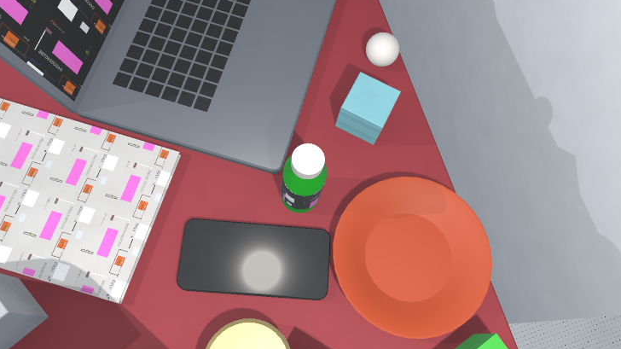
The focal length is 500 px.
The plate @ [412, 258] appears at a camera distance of 53.8 cm.
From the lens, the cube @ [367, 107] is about 54.0 cm away.
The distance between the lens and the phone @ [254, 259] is 51.9 cm.
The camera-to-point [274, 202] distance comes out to 54.9 cm.
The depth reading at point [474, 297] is 51.5 cm.
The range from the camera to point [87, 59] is 55.2 cm.
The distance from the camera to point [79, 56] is 54.1 cm.
